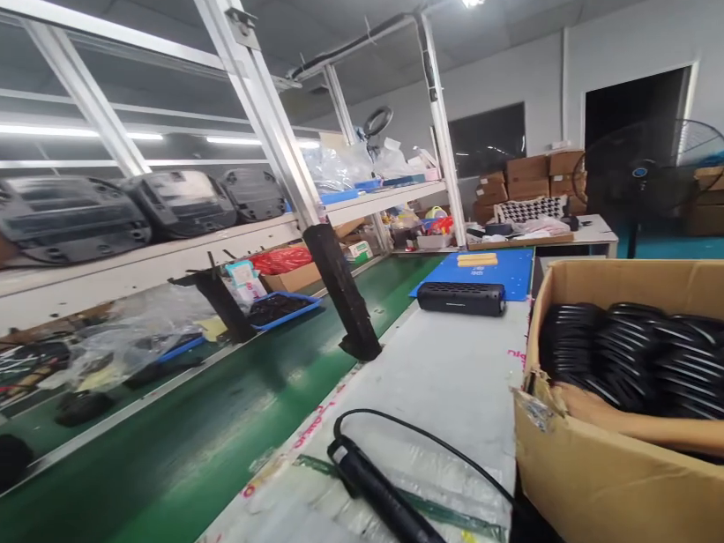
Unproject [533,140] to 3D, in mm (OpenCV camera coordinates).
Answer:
(1881, -1894, 2782)

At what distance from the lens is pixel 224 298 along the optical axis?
0.861 m

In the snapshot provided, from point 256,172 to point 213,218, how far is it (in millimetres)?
127

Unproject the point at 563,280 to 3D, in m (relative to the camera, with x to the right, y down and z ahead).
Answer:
(0.506, 0.030, 0.645)

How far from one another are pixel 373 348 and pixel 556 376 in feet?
1.180

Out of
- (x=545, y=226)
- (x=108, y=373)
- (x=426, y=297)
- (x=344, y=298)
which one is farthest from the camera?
(x=545, y=226)

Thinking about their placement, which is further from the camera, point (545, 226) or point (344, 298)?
point (545, 226)

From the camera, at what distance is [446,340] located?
641 mm

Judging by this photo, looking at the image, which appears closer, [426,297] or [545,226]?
[426,297]

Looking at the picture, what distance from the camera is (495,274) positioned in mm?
954

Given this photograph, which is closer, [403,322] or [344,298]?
[344,298]

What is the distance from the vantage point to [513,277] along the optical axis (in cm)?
90.2

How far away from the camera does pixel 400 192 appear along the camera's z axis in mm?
832

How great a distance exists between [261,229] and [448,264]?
85.8cm

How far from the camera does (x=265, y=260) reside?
1358mm

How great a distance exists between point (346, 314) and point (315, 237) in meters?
0.225

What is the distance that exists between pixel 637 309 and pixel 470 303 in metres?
0.381

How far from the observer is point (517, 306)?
0.719m

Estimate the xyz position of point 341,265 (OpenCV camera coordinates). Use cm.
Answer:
(-3.7, -1.5, 54.5)

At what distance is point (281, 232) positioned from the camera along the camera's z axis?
487 mm

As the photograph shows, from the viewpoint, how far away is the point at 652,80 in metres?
2.113

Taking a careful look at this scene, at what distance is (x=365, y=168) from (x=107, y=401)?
1.134 metres

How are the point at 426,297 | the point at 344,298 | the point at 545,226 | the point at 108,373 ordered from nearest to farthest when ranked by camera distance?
the point at 344,298, the point at 426,297, the point at 108,373, the point at 545,226
